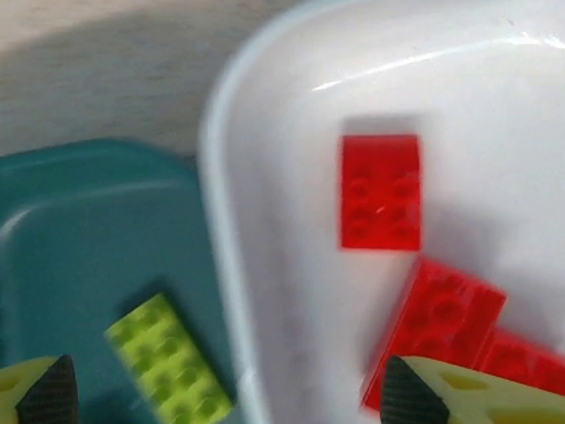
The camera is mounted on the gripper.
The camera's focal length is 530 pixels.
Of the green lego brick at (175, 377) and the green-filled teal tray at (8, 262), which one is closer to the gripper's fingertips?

the green lego brick

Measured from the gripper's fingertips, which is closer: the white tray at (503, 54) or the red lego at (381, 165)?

the red lego

